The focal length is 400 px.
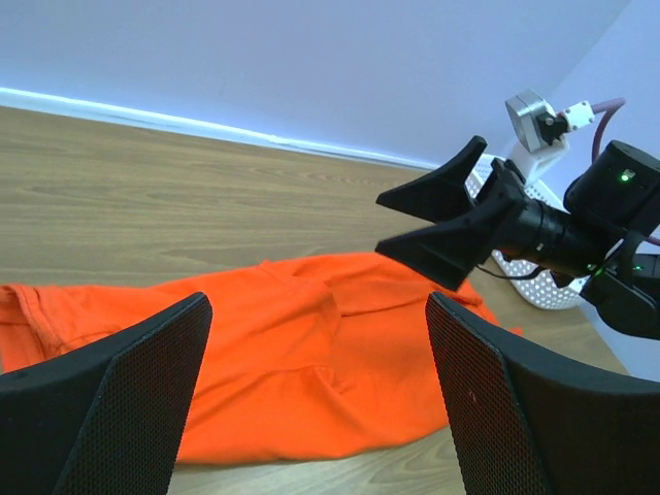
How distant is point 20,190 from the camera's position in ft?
1.412

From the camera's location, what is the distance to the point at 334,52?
634 millimetres

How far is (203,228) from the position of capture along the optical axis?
1.659 feet

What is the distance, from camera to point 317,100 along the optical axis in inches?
27.32

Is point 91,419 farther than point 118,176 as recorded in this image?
No

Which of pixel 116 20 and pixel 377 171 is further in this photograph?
pixel 377 171

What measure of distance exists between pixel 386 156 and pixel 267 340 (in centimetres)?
53.8

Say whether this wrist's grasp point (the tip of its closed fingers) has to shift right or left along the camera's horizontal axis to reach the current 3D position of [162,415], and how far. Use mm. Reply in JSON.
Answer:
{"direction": "left", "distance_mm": 40}

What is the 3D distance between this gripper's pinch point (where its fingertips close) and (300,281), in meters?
0.347

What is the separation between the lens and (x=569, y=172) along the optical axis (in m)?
0.827

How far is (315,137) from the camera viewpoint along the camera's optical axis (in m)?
0.755

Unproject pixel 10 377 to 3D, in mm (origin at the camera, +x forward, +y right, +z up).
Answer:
(73, -59, -23)

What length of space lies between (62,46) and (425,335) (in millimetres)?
602

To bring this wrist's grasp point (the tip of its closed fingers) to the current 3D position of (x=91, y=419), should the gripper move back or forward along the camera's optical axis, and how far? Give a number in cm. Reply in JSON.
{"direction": "back", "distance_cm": 7.2}

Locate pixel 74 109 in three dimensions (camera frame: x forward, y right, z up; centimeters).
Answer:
(55.5, -36.0, 20.0)

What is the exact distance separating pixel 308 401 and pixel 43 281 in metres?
0.280

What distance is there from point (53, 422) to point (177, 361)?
5.2cm

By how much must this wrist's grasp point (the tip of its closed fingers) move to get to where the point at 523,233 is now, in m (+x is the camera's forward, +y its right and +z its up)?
(0.203, 0.173, 0.033)

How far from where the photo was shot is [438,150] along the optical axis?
2.925 ft

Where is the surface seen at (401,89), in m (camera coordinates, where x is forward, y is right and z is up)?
(0.731, 0.125, 0.298)

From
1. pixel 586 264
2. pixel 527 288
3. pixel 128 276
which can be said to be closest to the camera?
pixel 586 264

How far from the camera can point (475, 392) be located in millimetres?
100

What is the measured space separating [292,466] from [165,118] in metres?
0.528

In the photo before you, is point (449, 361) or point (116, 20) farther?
point (116, 20)

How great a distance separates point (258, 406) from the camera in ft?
1.229

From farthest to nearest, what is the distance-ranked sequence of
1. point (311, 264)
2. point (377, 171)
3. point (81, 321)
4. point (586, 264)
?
point (377, 171), point (311, 264), point (586, 264), point (81, 321)
